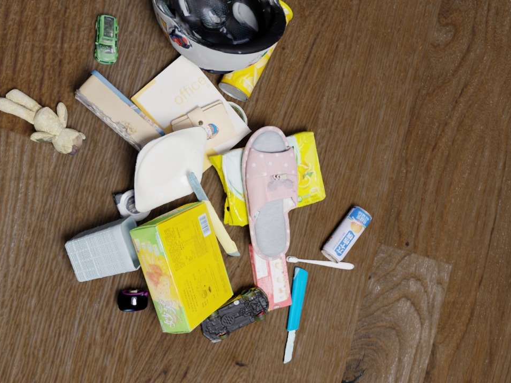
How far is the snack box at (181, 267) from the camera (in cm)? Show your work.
Edge pixels: (161, 214), (199, 325)
Actual size ~ 22.5 cm
Size in pixels = sqrt((199 - 161)**2 + (325 - 214)**2) = 117 px
Focal length ~ 490 px
Distance = focal length * actual size / size in pixels = 490 * 22.5 / 117 = 94.2 cm
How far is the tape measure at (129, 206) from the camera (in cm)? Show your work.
Edge pixels: (125, 191), (138, 221)
Actual size ~ 6.4 cm
Size in pixels = sqrt((138 - 125)**2 + (221 - 191)**2) = 33 px
Distance = focal length * actual size / size in pixels = 490 * 6.4 / 33 = 95.0 cm
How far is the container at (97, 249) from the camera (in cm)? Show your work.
Edge pixels: (68, 257), (133, 243)
Actual size ~ 12.2 cm
Size in pixels = sqrt((133 - 68)**2 + (257 - 243)**2) = 66 px
Distance = focal length * actual size / size in pixels = 490 * 12.2 / 66 = 90.6 cm
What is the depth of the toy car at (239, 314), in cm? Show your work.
Edge pixels: (201, 331), (267, 297)
Actual size ~ 15.6 cm
Size in pixels = sqrt((267 - 201)**2 + (331 - 297)**2) = 74 px
Distance = focal length * actual size / size in pixels = 490 * 15.6 / 74 = 103.3 cm
